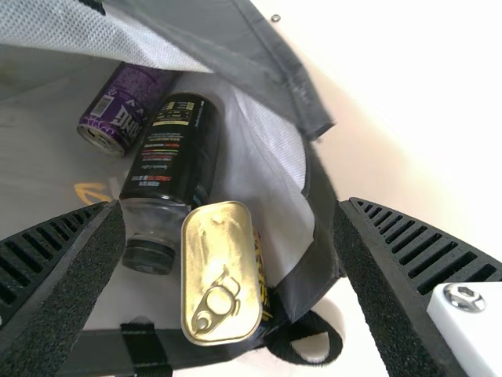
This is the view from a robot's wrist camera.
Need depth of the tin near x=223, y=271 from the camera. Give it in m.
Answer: 0.218 m
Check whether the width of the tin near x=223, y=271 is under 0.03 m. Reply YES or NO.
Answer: NO
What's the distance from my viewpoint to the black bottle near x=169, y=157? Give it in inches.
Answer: 10.0 in
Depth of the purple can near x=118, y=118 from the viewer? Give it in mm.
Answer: 305 mm
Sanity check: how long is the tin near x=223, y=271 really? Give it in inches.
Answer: 3.9 in
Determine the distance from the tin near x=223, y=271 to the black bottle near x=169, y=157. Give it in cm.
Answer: 10.4 cm
